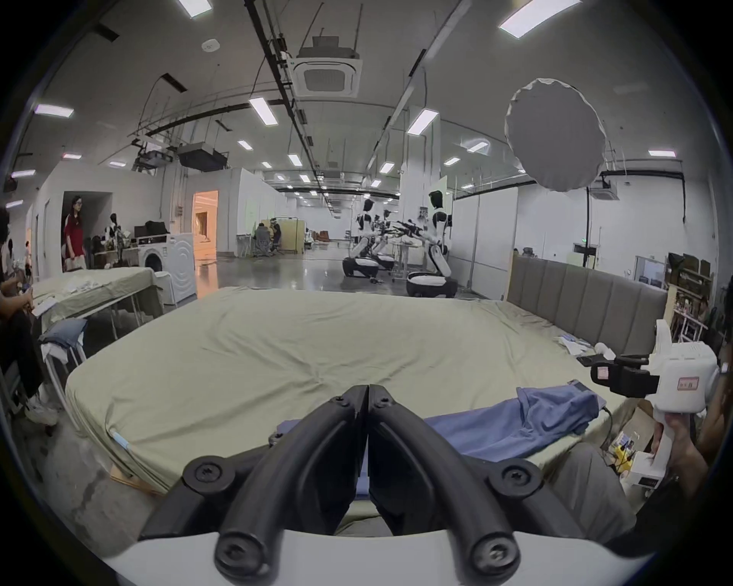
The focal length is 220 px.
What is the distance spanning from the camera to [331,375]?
1.610 feet

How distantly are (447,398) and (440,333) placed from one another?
0.382m

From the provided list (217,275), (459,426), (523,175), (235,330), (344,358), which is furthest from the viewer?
(523,175)

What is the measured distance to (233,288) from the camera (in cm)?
116.3

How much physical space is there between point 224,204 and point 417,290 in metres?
6.867

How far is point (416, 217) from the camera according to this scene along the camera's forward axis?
613.8cm

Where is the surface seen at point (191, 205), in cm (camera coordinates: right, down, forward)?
(-613.9, -309.7, 553.4)

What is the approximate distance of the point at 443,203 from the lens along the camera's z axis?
2794 millimetres

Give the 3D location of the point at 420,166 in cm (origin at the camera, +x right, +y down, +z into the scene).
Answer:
(164.6, -389.6, 574.5)

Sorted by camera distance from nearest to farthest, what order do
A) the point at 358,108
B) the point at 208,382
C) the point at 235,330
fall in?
the point at 208,382 → the point at 235,330 → the point at 358,108

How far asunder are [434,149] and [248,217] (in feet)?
21.917

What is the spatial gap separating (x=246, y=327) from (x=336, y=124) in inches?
323.28

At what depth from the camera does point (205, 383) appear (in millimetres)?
377

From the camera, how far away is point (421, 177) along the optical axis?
5837 mm

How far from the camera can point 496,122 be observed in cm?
459.6

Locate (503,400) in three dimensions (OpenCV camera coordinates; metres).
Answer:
(0.317, 0.247, 0.396)

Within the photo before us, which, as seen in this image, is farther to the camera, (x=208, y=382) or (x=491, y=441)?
(x=208, y=382)

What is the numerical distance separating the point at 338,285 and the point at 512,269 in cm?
286.7

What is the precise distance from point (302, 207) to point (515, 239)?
7.577 m

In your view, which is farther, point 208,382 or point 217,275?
point 217,275

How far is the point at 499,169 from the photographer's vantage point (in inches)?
280.01

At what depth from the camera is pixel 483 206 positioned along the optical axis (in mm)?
3177

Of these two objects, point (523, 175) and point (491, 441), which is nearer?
point (491, 441)
